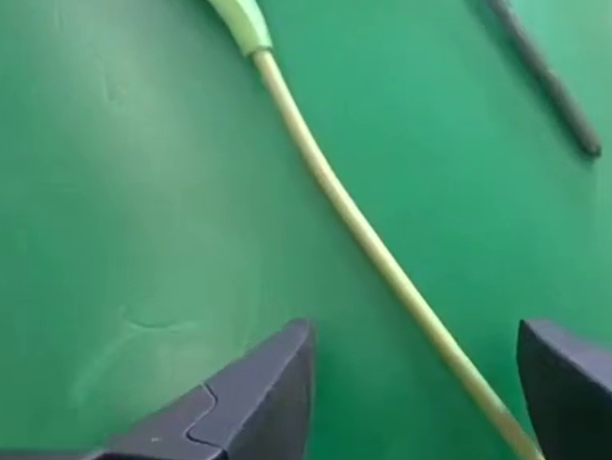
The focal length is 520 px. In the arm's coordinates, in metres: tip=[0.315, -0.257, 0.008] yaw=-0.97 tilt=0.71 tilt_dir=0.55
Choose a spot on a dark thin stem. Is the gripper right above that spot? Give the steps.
Dark thin stem: at (553, 88)
Going straight down, the gripper lands at: (424, 351)
Gap right in the image ≈ 0.036 m
Gap up in the image ≈ 0.070 m
Image right, in the arm's axes = (cos(yaw), sin(yaw)) = (cos(-0.97), sin(-0.97)) = (0.565, -0.825)
Image up, in the arm's axes = (-sin(yaw), cos(yaw)) = (0.825, 0.565)
Move = gap right × image right + gap up × image up = 0.036 × (0.565, -0.825) + 0.070 × (0.825, 0.565) = (0.078, 0.010) m
Target = tip + move = (0.315, -0.257) + (0.078, 0.010) = (0.393, -0.247) m
Distance to move = √(0.078² + 0.010²) = 0.079 m
Lined up (within 0.02 m)? 0.079 ≥ 0.02, so no
